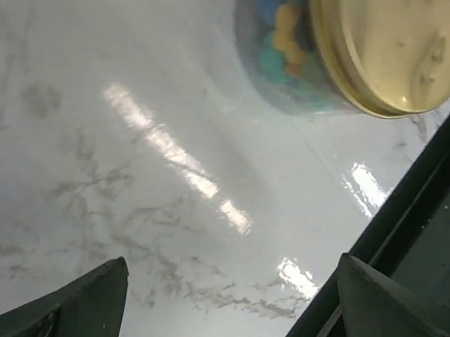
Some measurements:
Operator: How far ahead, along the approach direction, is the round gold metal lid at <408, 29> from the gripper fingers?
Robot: Roughly 6.0 cm ahead of the tips.
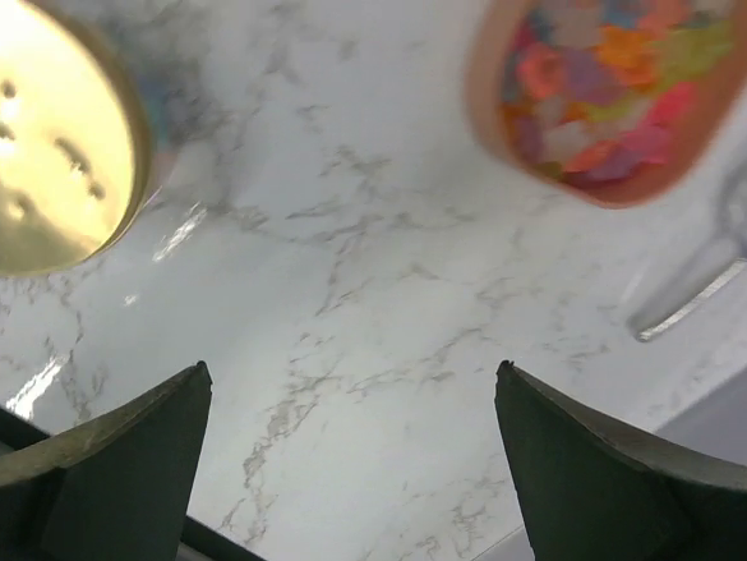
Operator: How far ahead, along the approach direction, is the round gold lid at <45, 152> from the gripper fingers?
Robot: Roughly 4.8 cm ahead of the tips.
